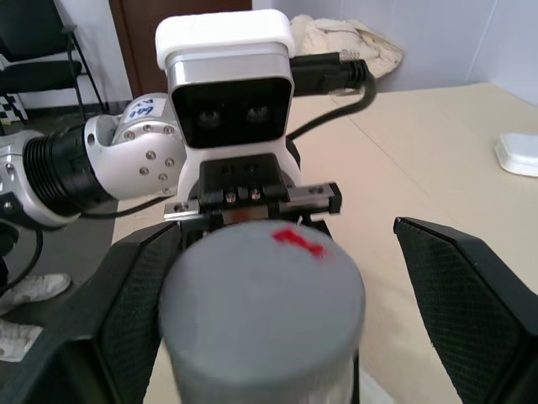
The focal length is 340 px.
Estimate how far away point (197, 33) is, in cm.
10.6
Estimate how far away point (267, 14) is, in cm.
11.3
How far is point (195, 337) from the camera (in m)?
0.07
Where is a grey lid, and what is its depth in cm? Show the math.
Location: (262, 315)
Opposite edges: (161, 314), (364, 298)
Size in the image = sqrt((364 - 161)^2 + (314 - 298)^2) = 204 px
Real size: about 4.6 cm
Depth = focal length * real size / size in the image = 340 * 4.6 / 204 = 7.7 cm
